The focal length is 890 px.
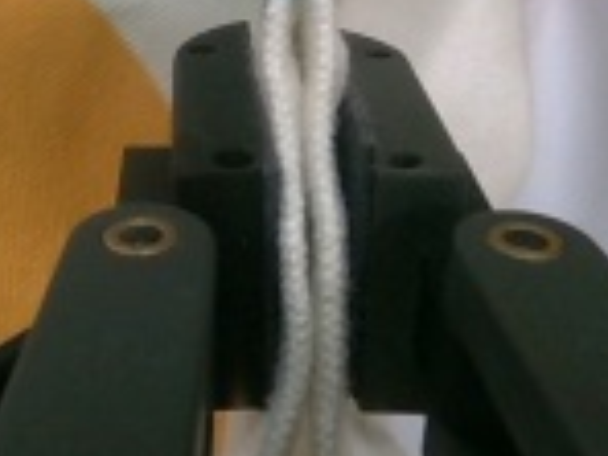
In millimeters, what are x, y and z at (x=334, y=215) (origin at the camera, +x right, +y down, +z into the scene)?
(3, -1, 92)

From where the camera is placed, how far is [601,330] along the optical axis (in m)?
0.070

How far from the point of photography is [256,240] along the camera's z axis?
0.287 ft

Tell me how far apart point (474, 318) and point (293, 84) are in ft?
0.118

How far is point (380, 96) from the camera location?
3.88 inches

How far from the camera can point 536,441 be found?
2.60 inches

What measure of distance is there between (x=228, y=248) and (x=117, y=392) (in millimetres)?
27

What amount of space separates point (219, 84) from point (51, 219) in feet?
0.186

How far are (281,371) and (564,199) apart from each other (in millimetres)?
108

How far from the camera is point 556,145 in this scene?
18.4 centimetres

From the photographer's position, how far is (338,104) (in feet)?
0.326

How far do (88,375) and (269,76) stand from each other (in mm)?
46

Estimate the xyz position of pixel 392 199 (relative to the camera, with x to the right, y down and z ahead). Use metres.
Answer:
(0.008, -0.003, 0.086)

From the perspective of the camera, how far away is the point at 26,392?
62 millimetres

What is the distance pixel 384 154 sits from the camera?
8.8cm

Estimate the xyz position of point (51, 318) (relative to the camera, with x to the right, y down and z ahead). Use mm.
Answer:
(-20, 7, 69)

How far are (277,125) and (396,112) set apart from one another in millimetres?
13

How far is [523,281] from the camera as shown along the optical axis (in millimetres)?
75
